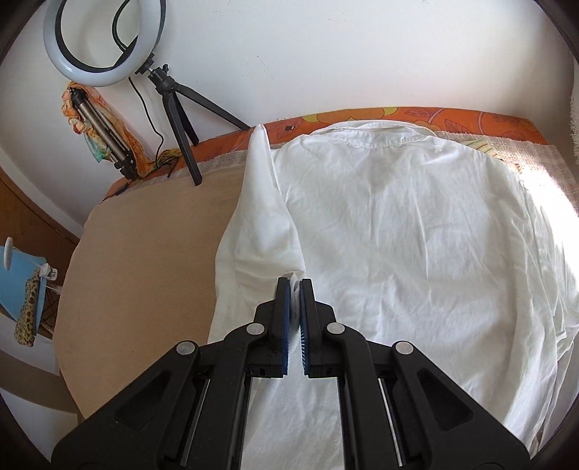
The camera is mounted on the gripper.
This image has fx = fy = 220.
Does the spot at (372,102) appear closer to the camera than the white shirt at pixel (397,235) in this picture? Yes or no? no
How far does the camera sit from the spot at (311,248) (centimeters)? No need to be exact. about 18 centimeters
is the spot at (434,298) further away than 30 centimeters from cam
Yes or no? no
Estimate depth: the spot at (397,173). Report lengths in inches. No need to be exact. about 8 inches
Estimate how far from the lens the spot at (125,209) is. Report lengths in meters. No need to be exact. about 0.40 meters
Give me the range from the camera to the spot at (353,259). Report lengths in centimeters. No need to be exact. about 17 centimeters
